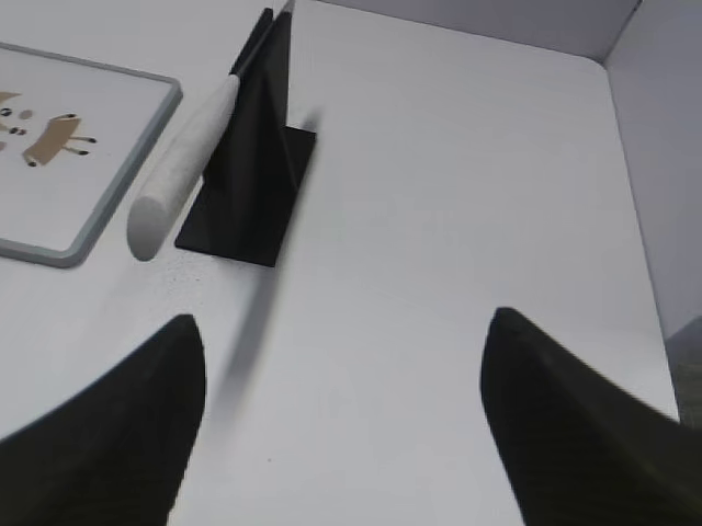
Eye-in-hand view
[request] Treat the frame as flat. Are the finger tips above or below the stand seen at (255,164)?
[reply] In the frame, the finger tips are below the stand seen at (255,164).
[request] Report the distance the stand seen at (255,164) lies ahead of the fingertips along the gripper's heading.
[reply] Approximately 287 millimetres.
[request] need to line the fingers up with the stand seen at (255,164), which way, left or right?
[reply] Left, I think.
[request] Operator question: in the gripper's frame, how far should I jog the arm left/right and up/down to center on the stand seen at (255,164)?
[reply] It's 63 millimetres to the left and 39 millimetres down.
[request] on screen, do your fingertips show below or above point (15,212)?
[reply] In the image, the fingertips are below point (15,212).
